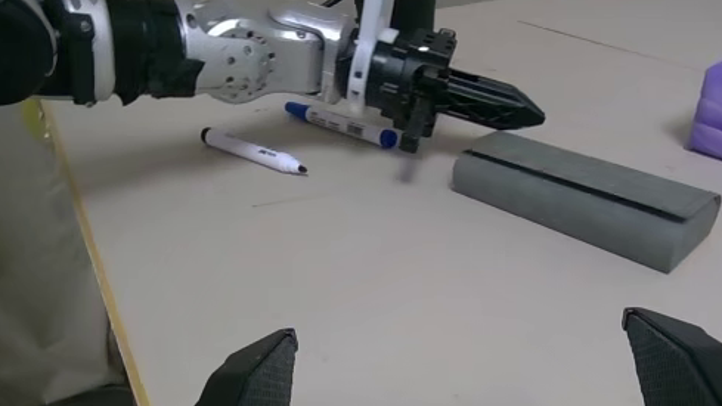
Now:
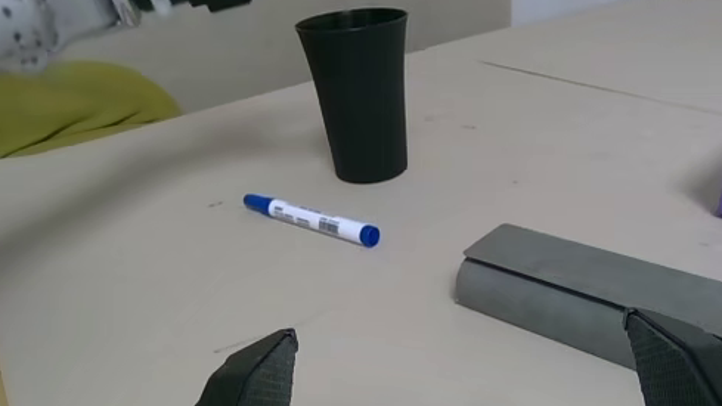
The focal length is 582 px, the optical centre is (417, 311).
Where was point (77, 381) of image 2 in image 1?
[143, 215]
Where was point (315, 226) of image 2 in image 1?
[343, 129]
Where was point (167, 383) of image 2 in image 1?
[214, 221]
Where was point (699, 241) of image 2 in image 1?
[666, 164]
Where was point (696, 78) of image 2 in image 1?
[706, 47]
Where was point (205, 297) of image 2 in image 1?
[248, 170]
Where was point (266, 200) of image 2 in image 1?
[304, 106]
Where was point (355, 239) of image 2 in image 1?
[375, 141]
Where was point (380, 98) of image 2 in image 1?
[411, 26]
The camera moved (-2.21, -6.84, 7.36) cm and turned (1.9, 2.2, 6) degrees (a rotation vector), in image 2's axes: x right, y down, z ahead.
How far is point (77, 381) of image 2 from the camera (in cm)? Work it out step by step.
Match in image 1: (143, 215)
Lens distortion: small
Without the rotation = (143, 215) rotated by (-1.9, -2.2, -6) degrees = (109, 264)
Disparity in y = 264 - 381 = -117 px
Pixels from centre = 264 - 311 = -47 px
Depth = (focal length * move down - pixels from centre * move ahead) / disparity = (582 * (-6.84) - (-47) * 7.36) / (-117) = (-3980.88 - (-345.92)) / (-117) = -3634.96 / (-117) = 31.1 cm
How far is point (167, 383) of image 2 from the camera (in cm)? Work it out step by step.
Match in image 1: (214, 221)
Lens distortion: small
Without the rotation = (214, 221) rotated by (-1.9, -2.2, -6) degrees = (182, 263)
Disparity in y = 263 - 383 = -120 px
Pixels from centre = 263 - 311 = -48 px
Depth = (focal length * move down - pixels from centre * move ahead) / disparity = (582 * (-6.84) - (-48) * 7.36) / (-120) = (-3980.88 - (-353.28)) / (-120) = -3627.6 / (-120) = 30.2 cm
